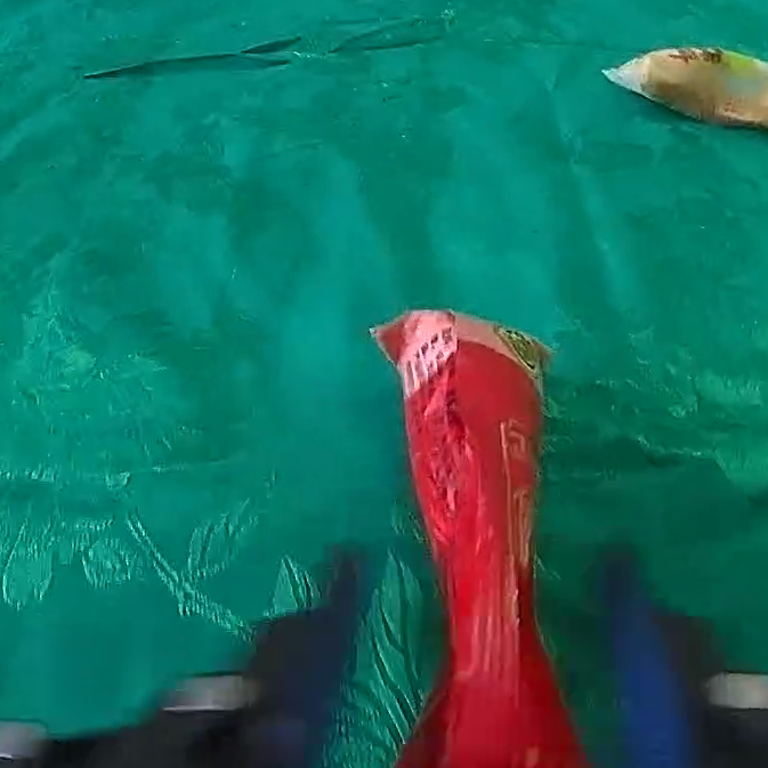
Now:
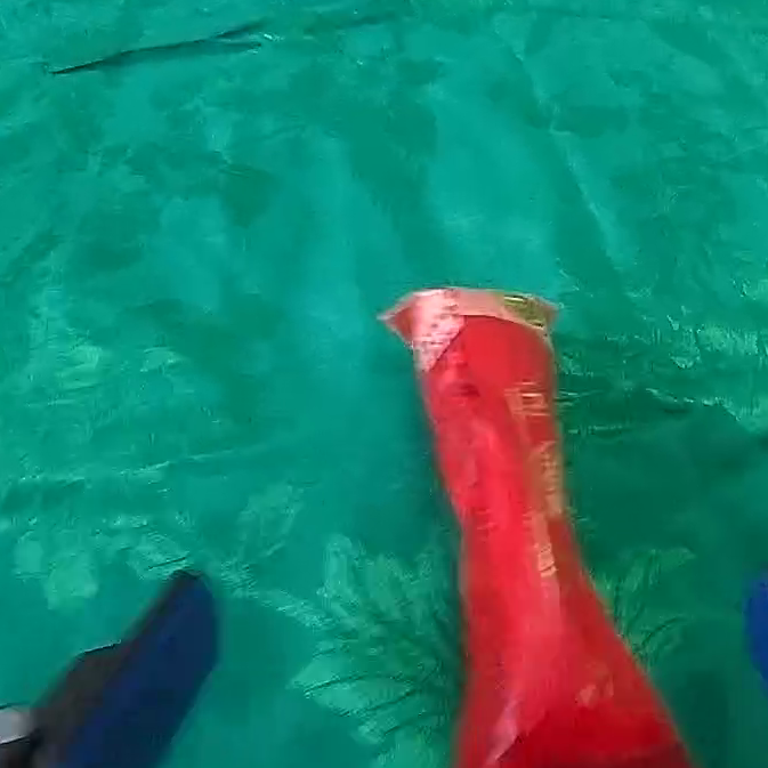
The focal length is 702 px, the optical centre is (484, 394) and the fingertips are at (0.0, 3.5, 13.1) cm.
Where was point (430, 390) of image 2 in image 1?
[413, 415]
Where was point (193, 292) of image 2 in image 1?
[185, 305]
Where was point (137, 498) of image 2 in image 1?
[99, 502]
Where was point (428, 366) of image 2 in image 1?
[414, 390]
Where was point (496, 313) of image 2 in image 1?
[491, 343]
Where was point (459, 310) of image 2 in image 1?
[454, 335]
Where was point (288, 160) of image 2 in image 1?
[297, 179]
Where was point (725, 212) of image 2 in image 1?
[742, 257]
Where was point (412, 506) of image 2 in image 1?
[375, 536]
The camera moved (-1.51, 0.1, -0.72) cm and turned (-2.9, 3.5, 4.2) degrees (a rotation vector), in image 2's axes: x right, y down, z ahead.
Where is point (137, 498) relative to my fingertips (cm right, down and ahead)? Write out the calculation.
Same point in image 1: (99, 502)
Lens distortion: too large to triangulate
Depth by eye ≈ 14.0 cm
Right of the camera ≈ -7.7 cm
Down from the camera ≈ 2.3 cm
Offset = (right, down, depth) - fingertips = (-7.7, 2.3, 14.0) - (0.0, 3.5, 13.1) = (-7.7, -1.2, 0.9) cm
Between the fingers? no
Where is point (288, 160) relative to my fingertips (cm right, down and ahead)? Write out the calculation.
Same point in image 1: (297, 179)
Lens distortion: large, but it has little effect on this depth
Corrected for the turn = (297, 179) rotated by (2.9, -3.5, -4.2) degrees = (229, 151)
Shift in x = 229 - 288 = -59 px
Pixels from centre = 229 - 484 = -255 px
Depth = (focal length × move right - pixels from centre × move ahead) / shift = (702 × (-1.51) - (-255) × (-0.72)) / (-59) = (-1060.02 - 183.6) / (-59) = -1243.62 / (-59) = 21.1 cm
Right of the camera ≈ -6.3 cm
Down from the camera ≈ -7.5 cm
Offset = (right, down, depth) - fingertips = (-6.3, -7.5, 21.1) - (0.0, 3.5, 13.1) = (-6.3, -11.0, 8.0) cm
Between the fingers? no
